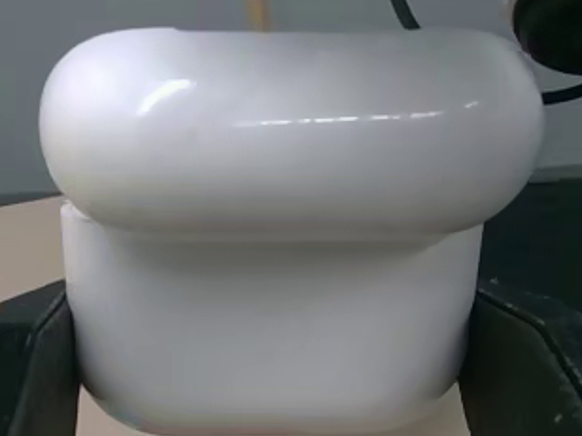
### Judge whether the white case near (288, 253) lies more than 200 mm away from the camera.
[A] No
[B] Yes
[A] No

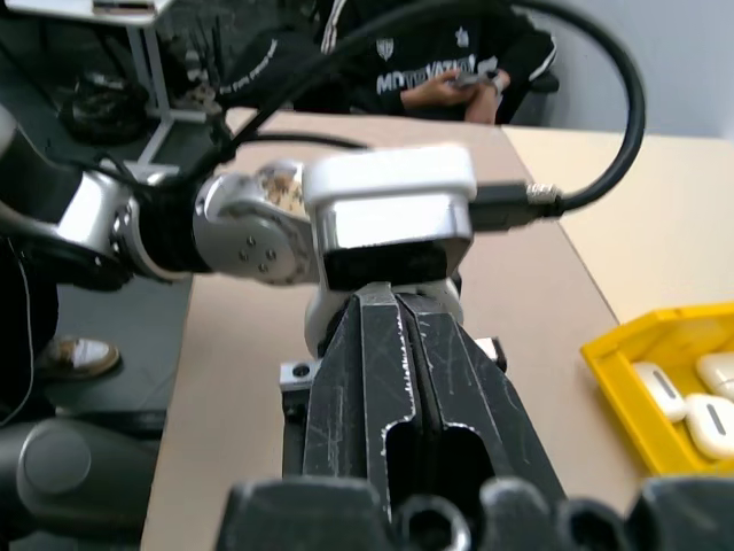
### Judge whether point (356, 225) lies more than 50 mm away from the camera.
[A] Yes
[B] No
[A] Yes

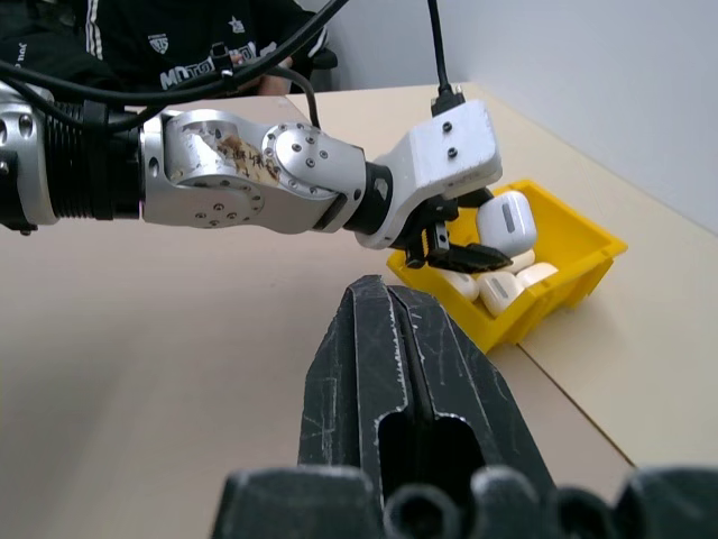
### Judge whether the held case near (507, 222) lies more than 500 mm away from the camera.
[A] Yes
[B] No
[B] No

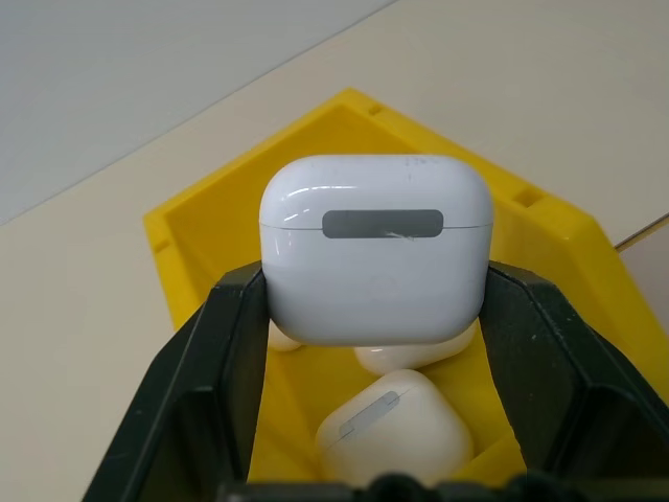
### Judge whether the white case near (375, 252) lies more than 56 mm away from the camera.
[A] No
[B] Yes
[B] Yes

